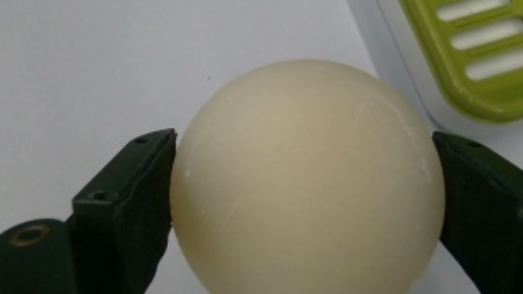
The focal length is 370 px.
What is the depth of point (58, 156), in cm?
18.7
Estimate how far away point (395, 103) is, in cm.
8.2
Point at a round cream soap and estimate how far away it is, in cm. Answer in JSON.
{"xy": [308, 180], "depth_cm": 7.7}
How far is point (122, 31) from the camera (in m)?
0.207
